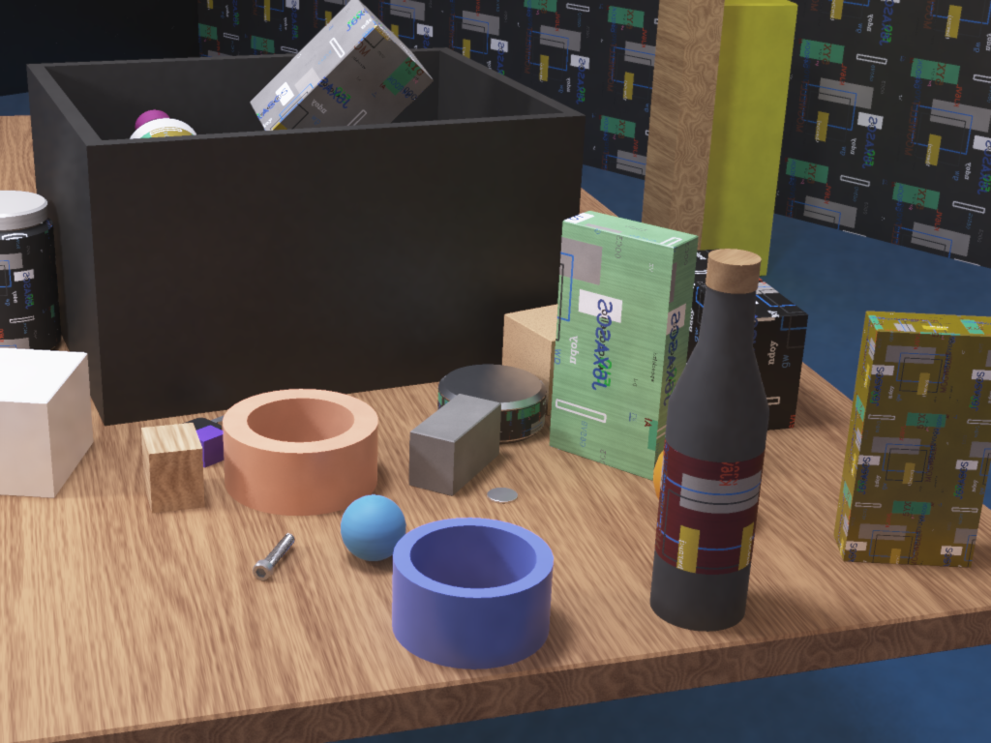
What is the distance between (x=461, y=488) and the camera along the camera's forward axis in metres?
1.082

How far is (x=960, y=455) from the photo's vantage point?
3.197 feet

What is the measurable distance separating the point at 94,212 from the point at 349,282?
209mm

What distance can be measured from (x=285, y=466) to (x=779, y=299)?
0.427m

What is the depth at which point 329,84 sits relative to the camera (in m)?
1.201

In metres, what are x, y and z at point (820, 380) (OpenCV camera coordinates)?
(0.281, 0.008, 1.301)

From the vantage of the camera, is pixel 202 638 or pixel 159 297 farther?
pixel 159 297

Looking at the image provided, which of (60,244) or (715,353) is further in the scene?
(60,244)

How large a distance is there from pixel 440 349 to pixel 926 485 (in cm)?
43.4

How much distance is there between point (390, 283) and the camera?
121.1cm

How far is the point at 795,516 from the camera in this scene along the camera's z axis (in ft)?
3.496

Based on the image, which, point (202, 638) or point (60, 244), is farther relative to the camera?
point (60, 244)

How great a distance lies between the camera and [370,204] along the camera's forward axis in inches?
46.38

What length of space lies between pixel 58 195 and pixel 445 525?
50.9cm

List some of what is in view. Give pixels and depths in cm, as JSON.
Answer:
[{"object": "block", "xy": [454, 444], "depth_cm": 105.5}, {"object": "can", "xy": [502, 389], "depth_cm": 116.5}]

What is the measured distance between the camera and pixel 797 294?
11.012 feet

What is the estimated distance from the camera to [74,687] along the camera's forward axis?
83.9 centimetres

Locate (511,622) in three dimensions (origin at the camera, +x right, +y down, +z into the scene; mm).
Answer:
(9, 145, 867)
